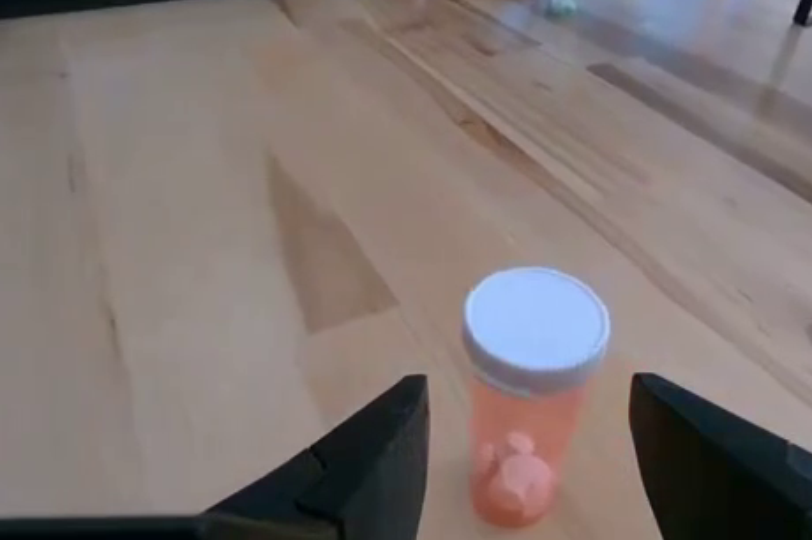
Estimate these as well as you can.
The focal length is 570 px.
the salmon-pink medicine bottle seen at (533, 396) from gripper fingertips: 1.1 centimetres.
